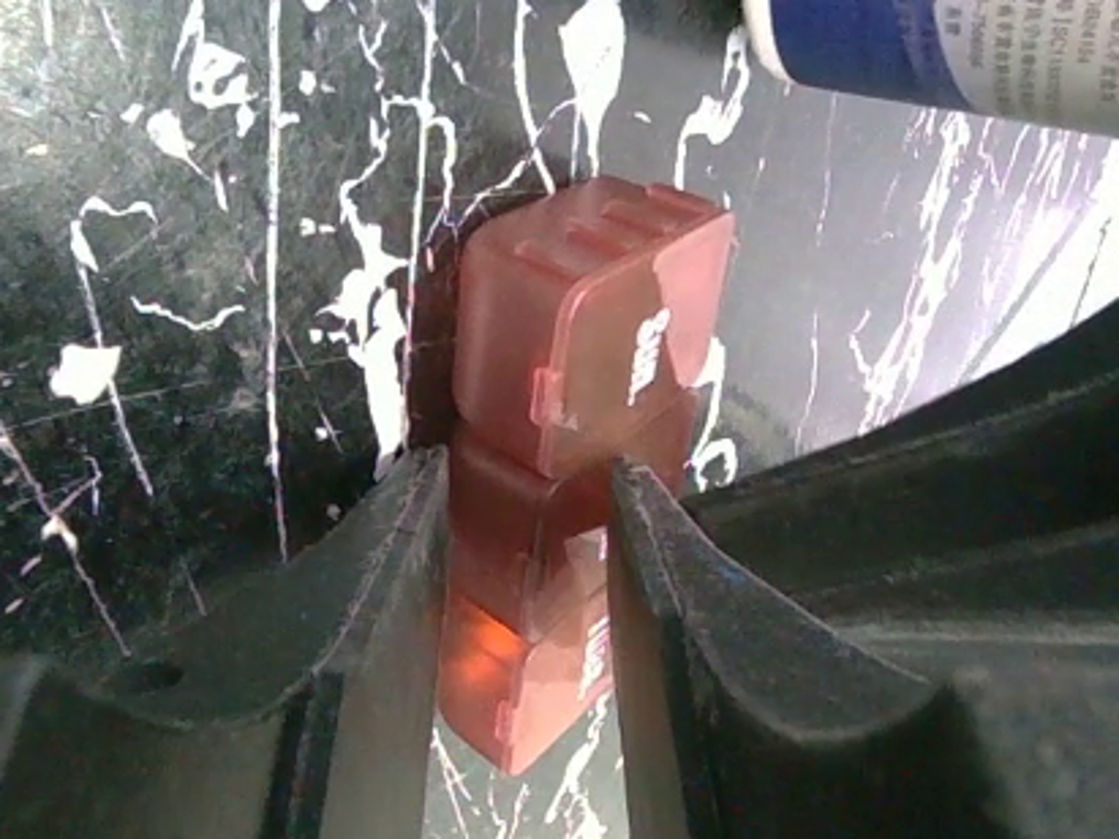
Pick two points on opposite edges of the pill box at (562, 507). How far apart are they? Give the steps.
True size ~ 9.0 cm
Edges: (529, 767), (605, 178)
Size in pixels = sqrt((605 - 529)**2 + (767 - 178)**2) = 594 px
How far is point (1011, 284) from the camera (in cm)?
46.4
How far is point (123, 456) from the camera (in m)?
0.107
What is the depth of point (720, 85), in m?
0.178
